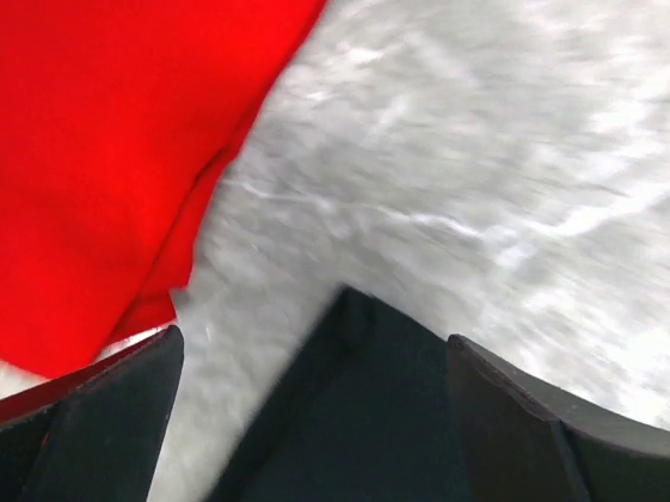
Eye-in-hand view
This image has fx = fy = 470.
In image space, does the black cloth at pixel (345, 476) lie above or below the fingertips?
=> below
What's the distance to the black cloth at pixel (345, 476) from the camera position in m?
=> 0.249 metres
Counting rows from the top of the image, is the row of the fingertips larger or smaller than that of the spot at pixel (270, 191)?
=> larger
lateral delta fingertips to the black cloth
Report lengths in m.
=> right: 0.014 metres
